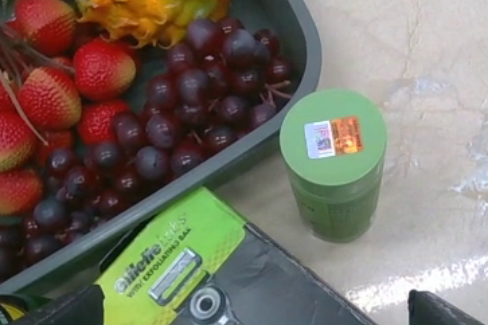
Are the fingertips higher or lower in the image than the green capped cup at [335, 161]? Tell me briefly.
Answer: In the image, the fingertips appear lower than the green capped cup at [335, 161].
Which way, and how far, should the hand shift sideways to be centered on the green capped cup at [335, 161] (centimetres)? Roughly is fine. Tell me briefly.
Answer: Around 3 centimeters right.
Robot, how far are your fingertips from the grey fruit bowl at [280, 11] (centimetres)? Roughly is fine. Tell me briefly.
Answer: About 24 centimeters straight-line.
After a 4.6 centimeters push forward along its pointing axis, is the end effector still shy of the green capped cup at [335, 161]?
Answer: Yes
